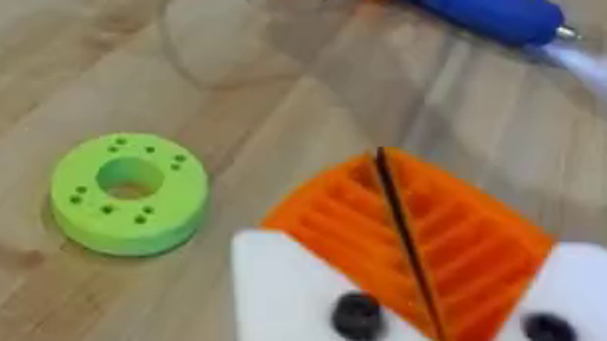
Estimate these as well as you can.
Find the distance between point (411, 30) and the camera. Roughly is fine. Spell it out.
sixty-three centimetres
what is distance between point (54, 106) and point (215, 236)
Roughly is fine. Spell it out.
sixteen centimetres
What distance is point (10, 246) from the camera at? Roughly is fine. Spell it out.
thirty-seven centimetres
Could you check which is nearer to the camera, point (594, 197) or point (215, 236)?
point (215, 236)
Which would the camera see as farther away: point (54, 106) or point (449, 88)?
point (449, 88)
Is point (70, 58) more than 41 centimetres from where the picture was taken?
yes
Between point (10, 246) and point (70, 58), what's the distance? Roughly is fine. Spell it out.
twenty centimetres
